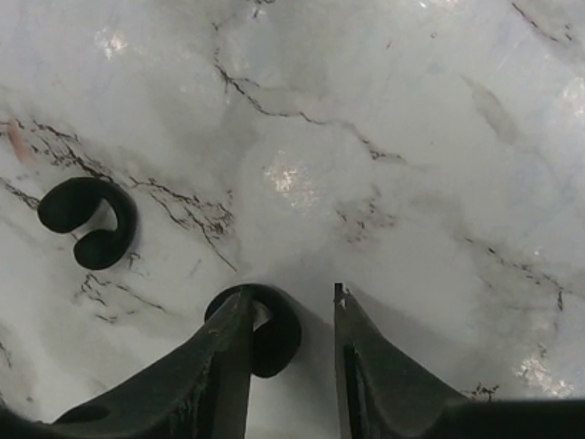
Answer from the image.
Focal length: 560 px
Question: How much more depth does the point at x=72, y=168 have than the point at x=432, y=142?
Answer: 29 millimeters

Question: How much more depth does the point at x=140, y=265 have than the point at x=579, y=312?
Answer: 31 millimeters

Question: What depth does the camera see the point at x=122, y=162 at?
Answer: 163 millimeters

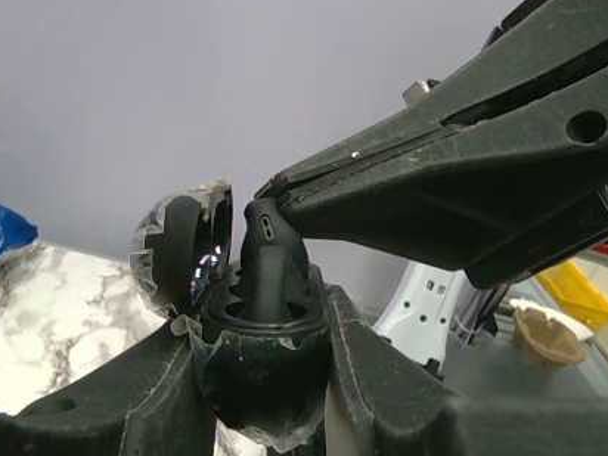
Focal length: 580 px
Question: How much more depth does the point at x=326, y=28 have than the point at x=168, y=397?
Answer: 571 millimeters

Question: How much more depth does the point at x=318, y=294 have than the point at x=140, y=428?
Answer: 53 millimeters

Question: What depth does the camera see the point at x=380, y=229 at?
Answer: 166 millimeters

